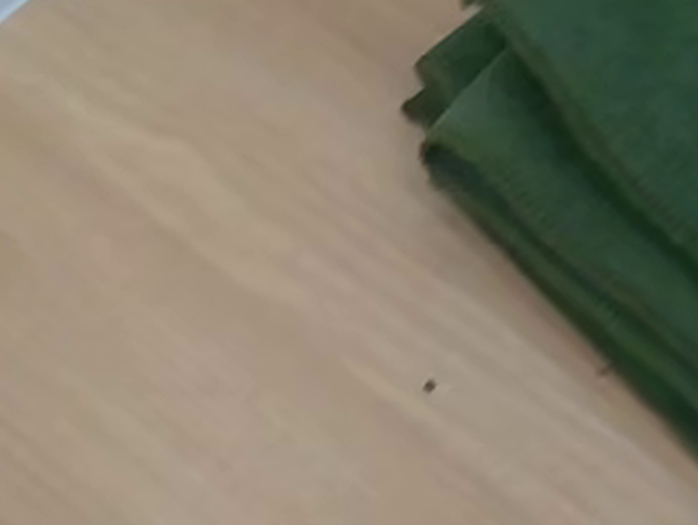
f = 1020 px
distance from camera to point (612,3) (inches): 11
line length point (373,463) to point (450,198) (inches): 3
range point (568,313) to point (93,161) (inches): 6
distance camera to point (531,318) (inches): 11
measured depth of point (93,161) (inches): 12
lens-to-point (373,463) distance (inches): 10
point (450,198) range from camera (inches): 12
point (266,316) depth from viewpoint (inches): 11
